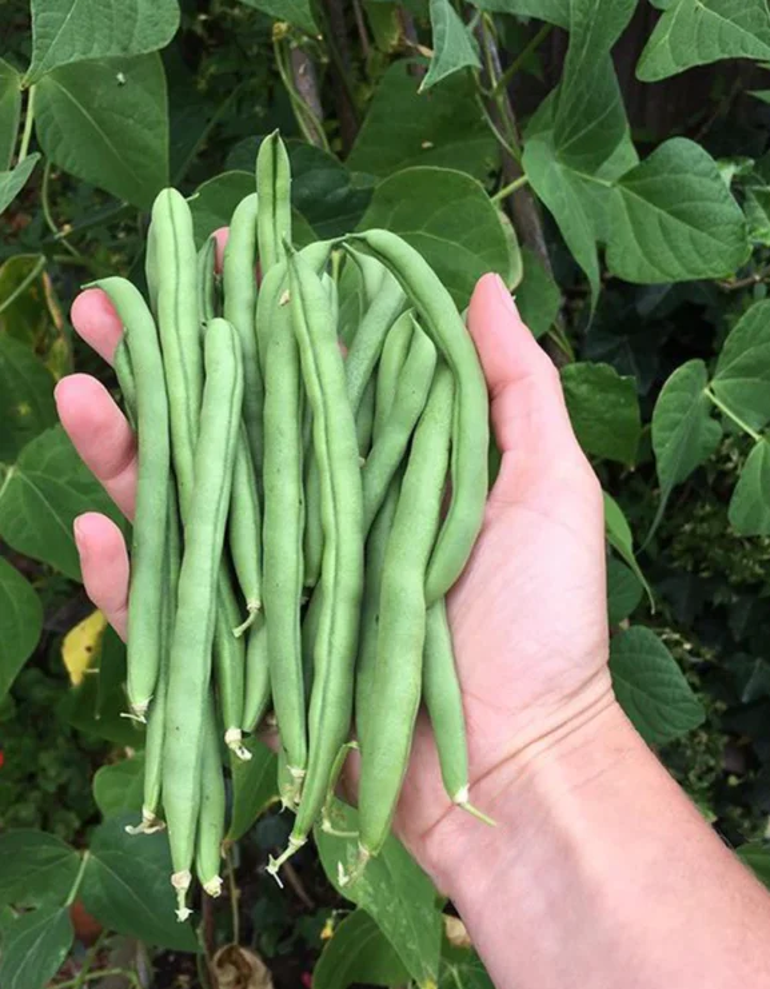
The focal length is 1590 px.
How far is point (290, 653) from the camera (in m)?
0.38
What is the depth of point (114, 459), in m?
0.43
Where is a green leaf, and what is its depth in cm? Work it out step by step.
Location: (389, 894)
Edges: (334, 805), (438, 965)
Size in pixels = √((438 − 334)² + (965 − 805)²) = 191 px
Real size ≈ 5.2 cm
Distance from the camera = focal length × real size / size in pixels = 1590 × 5.2 / 191 = 43.3 cm
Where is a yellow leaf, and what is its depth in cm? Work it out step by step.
Location: (83, 646)
Edges: (70, 681), (96, 611)
Size in pixels = √((96 − 70)² + (681 − 611)²) = 75 px
Real size ≈ 2.8 cm
Distance from the camera = focal length × real size / size in pixels = 1590 × 2.8 / 75 = 59.4 cm
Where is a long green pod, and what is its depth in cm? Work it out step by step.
Location: (338, 543)
Edges: (295, 255), (306, 837)
Size in pixels = √((306 − 295)² + (837 − 255)²) = 582 px
Real size ≈ 14.1 cm
Distance from the camera = focal length × real size / size in pixels = 1590 × 14.1 / 582 = 38.5 cm
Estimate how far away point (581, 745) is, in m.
0.41
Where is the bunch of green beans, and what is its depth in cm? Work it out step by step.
Location: (295, 518)
Edges: (274, 870), (279, 139)
Size in pixels = √((279 − 274)² + (870 − 139)²) = 731 px
Real size ≈ 18.1 cm
Distance from the camera = focal length × real size / size in pixels = 1590 × 18.1 / 731 = 39.4 cm
